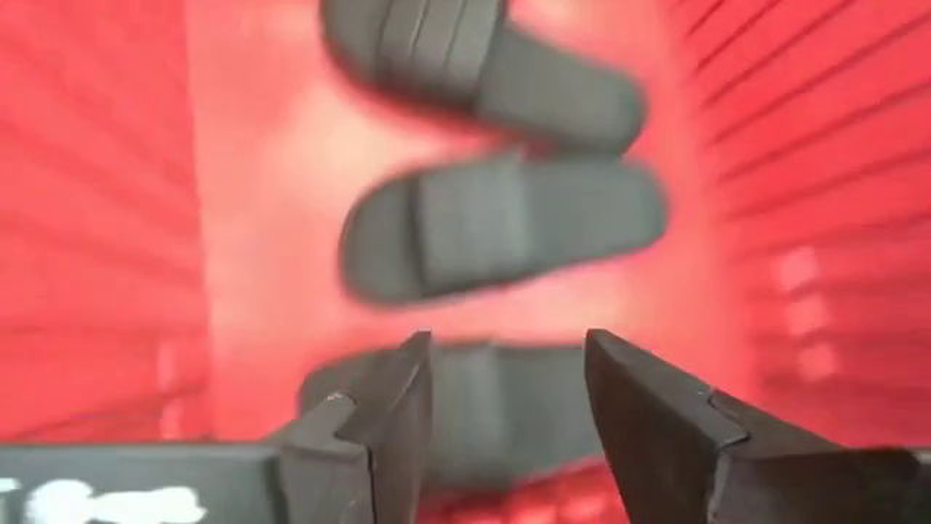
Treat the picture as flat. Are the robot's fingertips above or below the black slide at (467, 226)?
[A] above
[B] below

B

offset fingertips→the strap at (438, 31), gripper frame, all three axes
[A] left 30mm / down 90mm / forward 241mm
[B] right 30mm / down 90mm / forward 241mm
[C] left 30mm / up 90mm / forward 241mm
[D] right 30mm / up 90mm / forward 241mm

C

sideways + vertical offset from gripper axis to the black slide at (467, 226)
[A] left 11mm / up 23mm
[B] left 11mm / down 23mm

B

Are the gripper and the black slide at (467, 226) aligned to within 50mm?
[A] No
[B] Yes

B

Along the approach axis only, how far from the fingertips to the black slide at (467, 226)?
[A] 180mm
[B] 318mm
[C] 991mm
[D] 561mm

A

